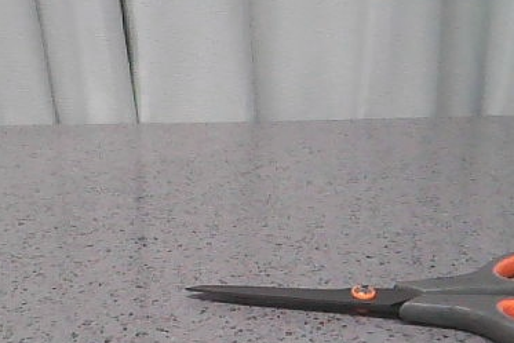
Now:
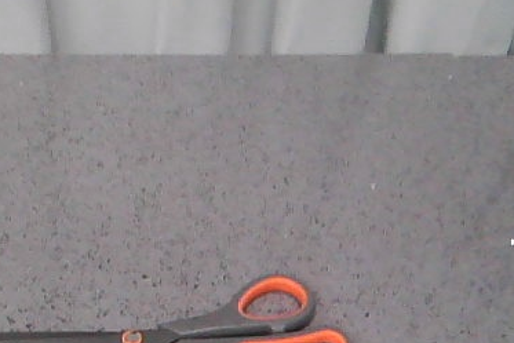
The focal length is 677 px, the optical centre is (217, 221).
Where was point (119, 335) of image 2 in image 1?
[348, 290]
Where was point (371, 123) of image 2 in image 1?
out of view
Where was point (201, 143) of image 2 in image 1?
[418, 170]
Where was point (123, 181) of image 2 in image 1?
[335, 193]
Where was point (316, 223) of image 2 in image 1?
out of view
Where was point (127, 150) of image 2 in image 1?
[337, 174]
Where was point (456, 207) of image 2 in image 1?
out of view
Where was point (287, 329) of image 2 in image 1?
out of view
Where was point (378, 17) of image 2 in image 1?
out of view
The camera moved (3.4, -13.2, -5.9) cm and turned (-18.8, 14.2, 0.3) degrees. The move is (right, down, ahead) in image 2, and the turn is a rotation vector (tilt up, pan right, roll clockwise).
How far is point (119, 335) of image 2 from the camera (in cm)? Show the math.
Match in image 1: (348, 290)
Lens distortion: small
Without the rotation = (348, 290) rotated by (18.8, -14.2, -0.3) degrees = (178, 64)
Shift in y = 64 − 335 = -271 px
Pixels from centre = 64 − 221 = -157 px
Depth = (focal length × move down − pixels from centre × move ahead) / shift = (677 × (-13.2) − (-157) × (-5.9)) / (-271) = (-8936.4 − 926.3) / (-271) = -9862.7 / (-271) = 36.4 cm
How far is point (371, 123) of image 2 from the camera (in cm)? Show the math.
Match in image 1: out of view, so can't triangulate
Estimated depth ≈ 56.2 cm
